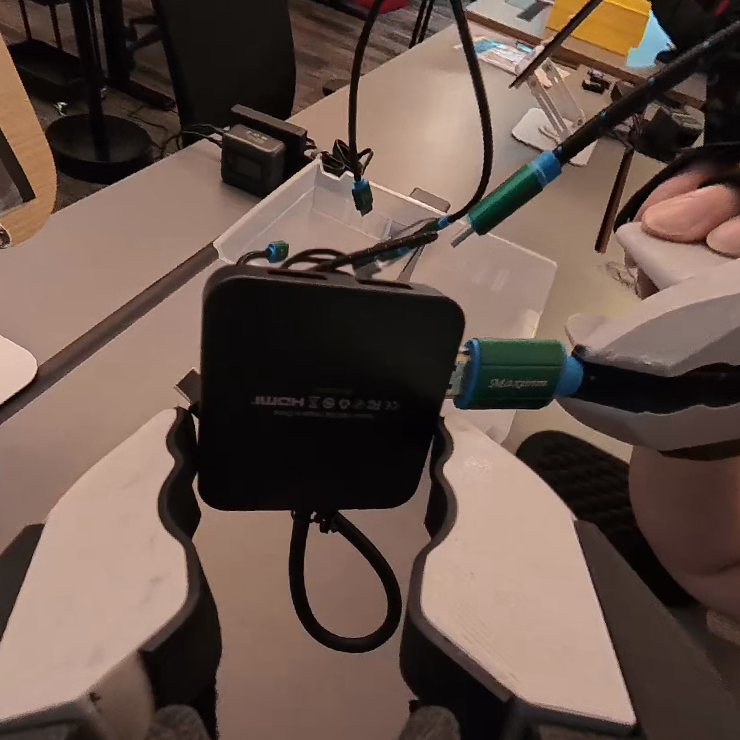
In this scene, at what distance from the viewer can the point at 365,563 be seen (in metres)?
0.369

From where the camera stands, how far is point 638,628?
70mm

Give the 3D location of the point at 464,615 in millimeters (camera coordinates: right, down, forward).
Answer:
(14, 36, 69)

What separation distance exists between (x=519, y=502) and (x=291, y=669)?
0.920 ft

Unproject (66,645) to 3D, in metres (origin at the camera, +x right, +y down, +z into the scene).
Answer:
(-0.042, 0.038, 0.059)

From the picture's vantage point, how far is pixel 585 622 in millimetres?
70

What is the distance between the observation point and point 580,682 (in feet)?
0.201

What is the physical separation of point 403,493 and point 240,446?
0.154 ft

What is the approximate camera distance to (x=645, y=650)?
67mm

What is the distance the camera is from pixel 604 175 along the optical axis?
46.02 inches

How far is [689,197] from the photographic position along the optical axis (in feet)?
0.565

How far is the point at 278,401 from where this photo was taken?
11.6cm

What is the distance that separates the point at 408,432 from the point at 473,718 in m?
0.073

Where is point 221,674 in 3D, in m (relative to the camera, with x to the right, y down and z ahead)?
(-0.095, 0.196, 0.284)

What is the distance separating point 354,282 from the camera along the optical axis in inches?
4.54
